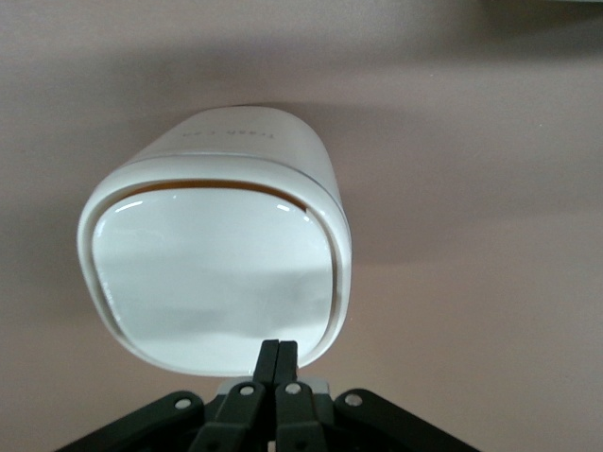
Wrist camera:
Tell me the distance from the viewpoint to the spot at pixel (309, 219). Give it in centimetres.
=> 15.0
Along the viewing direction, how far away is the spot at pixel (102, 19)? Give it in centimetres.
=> 24.4
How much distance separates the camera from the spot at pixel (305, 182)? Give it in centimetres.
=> 15.4
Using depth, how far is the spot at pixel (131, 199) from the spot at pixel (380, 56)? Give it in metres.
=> 0.193
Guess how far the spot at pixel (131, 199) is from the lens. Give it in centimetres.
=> 15.2
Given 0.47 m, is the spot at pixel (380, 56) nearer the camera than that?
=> Yep
